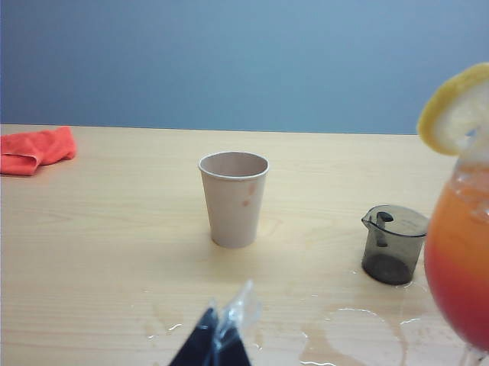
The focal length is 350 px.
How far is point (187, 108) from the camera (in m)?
0.768
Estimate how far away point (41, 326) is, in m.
0.289
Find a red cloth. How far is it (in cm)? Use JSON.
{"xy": [34, 149], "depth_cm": 57.0}
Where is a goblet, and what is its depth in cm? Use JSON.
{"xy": [461, 268], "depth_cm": 14.5}
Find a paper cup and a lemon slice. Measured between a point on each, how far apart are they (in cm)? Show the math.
Paper cup: pixel (234, 198), depth ≈ 35.6 cm
Lemon slice: pixel (455, 110), depth ≈ 14.8 cm
Difference in the image plane ≈ 11.3 cm
Depth difference = 35.6 − 14.8 = 20.8 cm
Distance = √(difference in the image plane² + depth difference²) = √(11.3² + 20.8²) = 23.7 cm
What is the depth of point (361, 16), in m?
0.686
